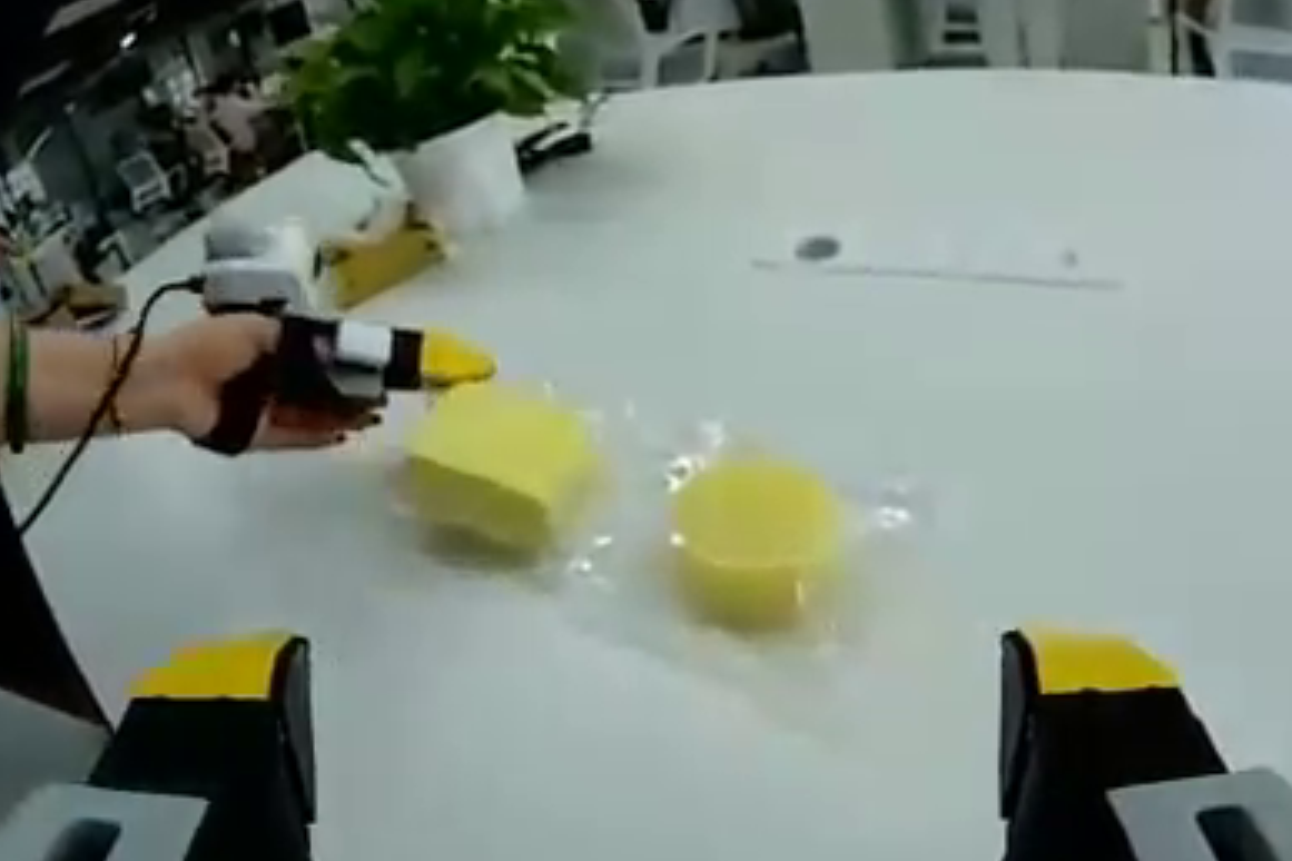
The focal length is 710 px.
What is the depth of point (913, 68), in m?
3.047
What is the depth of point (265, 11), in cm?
501.5
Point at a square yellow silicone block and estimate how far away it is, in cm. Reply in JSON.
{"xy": [499, 462], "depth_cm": 36.7}
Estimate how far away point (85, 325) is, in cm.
99.4
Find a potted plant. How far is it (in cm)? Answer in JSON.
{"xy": [418, 81], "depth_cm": 65.5}
